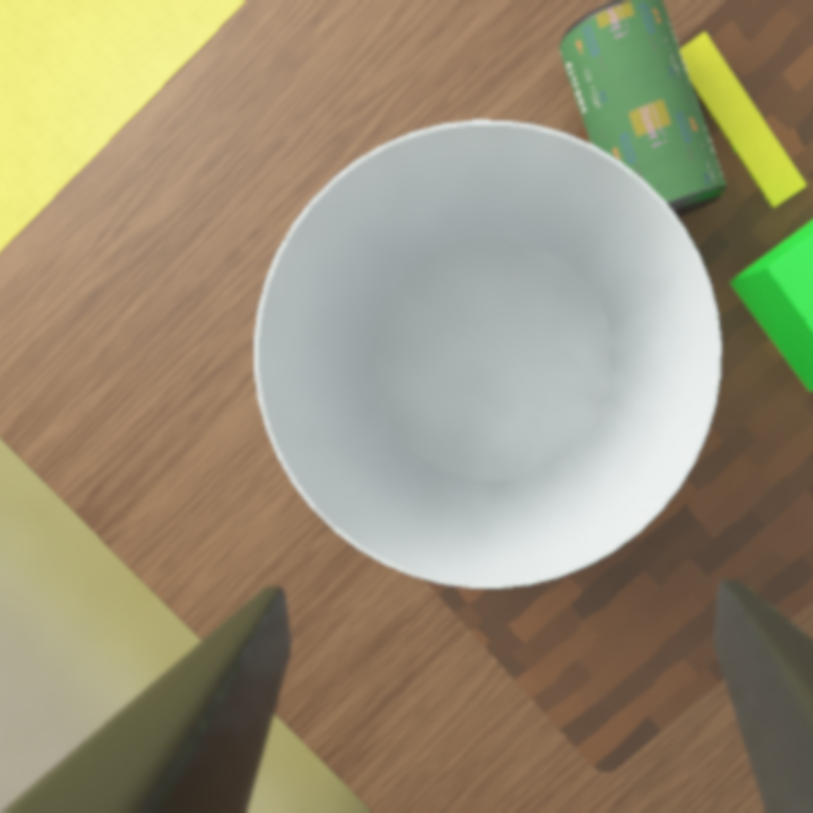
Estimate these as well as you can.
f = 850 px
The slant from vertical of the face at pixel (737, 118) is 90°.
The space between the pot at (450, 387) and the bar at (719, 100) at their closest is 12.0 cm.
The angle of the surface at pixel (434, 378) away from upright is 90°.
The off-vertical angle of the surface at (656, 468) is 4°.
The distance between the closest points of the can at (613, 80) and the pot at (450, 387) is 2.4 cm.
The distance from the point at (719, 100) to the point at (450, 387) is 24.9 cm.
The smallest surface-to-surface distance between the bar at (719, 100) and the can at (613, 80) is 1.5 cm.
